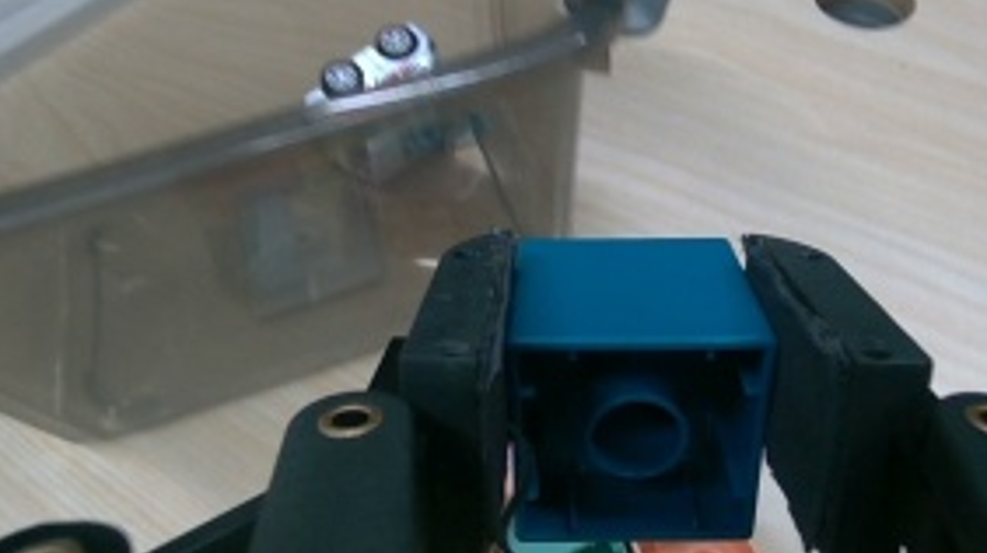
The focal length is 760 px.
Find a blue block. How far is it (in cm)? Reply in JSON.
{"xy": [642, 334], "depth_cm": 8.7}
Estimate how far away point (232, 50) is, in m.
0.323
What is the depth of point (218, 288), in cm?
21.1
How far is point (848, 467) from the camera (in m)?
0.074
